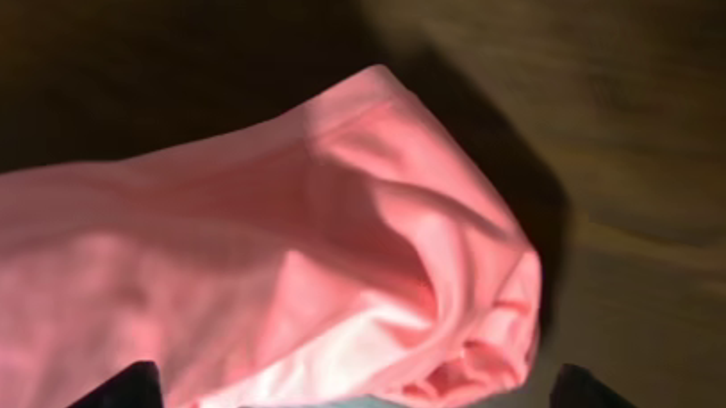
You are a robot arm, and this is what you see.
Operator: Report the depth value at the surface at (279, 175). (Unit: centimetres)
Robot: 23.1 centimeters
Operator: Camera distance of the clothes near (450, 300)? (Unit: centimetres)
Robot: 20.4 centimeters
Operator: For this image, determine the depth of the surface at (402, 291). (Unit: centimetres)
Robot: 20.2 centimeters
Operator: Farther one, the surface at (578, 398) or the surface at (637, 16)?
Robot: the surface at (637, 16)
Operator: From this vantage point, how far off is the surface at (75, 59)? (Unit: centimetres)
Robot: 31.8 centimeters
Operator: What is the distance between the camera and the surface at (157, 273)? (Unit: centimetres)
Robot: 20.4 centimeters
Operator: How much distance lies between the clothes near (450, 300) and the surface at (578, 398), point to point? (Unit: centimetres)
Robot: 11.9 centimeters
